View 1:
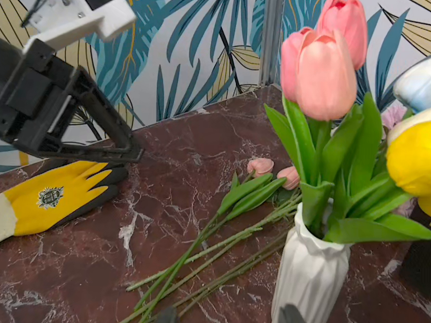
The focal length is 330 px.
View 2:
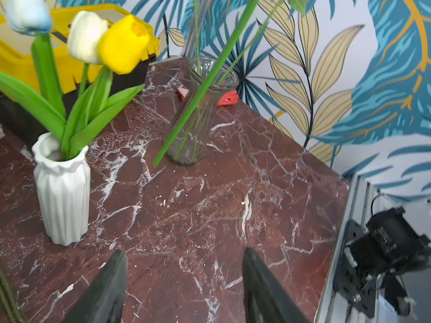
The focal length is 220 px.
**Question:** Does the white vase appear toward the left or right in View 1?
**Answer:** right

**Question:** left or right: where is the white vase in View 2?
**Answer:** left

